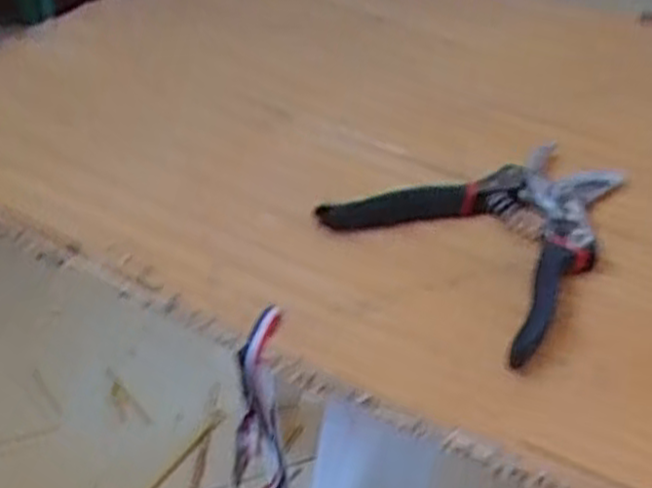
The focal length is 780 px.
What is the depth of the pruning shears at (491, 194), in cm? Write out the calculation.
Edge pixels: (317, 205), (525, 364)
Physical size across the line of sight ≈ 15.4 cm
Apparent size = √((525 - 317)² + (364 - 205)²) = 262 px
Depth = focal length · physical size / apparent size = 780 · 15.4 / 262 = 45.8 cm
